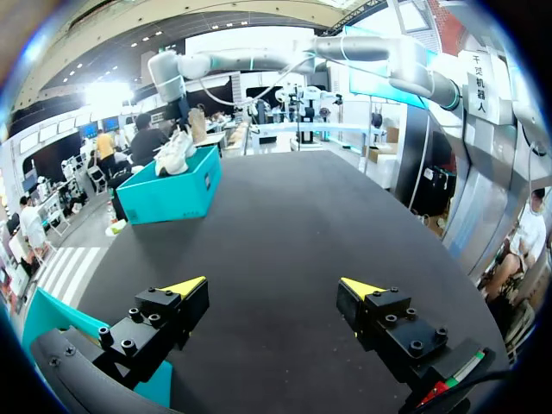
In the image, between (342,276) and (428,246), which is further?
(428,246)

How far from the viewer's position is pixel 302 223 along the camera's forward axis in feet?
1.534

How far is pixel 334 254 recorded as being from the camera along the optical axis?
36.9cm

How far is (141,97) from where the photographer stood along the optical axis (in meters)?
4.564

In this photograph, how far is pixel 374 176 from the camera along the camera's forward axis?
6.385 feet

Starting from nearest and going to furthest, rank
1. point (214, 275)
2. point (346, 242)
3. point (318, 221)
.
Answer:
point (214, 275) < point (346, 242) < point (318, 221)

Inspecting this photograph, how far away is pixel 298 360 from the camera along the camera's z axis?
19.1 cm

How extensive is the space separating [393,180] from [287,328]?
86.03 inches

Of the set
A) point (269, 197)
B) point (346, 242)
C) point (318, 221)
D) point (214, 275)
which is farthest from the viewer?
point (269, 197)

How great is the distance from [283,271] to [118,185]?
5.180 feet

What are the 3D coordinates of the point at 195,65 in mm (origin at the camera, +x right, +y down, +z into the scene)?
(-259, -479, 415)

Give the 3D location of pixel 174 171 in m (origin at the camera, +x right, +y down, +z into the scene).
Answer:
(-0.321, -0.130, 0.517)

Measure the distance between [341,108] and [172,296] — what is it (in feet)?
18.019

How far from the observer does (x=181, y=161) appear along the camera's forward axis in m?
0.526

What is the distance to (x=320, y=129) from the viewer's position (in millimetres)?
2269

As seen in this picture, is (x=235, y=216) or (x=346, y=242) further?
(x=235, y=216)

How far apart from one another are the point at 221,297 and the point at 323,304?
178mm

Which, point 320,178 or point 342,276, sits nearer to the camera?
point 342,276

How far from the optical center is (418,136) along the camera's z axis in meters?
1.378

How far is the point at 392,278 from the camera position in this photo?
0.961 feet

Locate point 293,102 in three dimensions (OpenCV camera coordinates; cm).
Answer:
(28.5, -159.6, 231.3)

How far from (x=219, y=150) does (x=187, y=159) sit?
1.712 m

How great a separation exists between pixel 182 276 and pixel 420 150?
227.6 centimetres
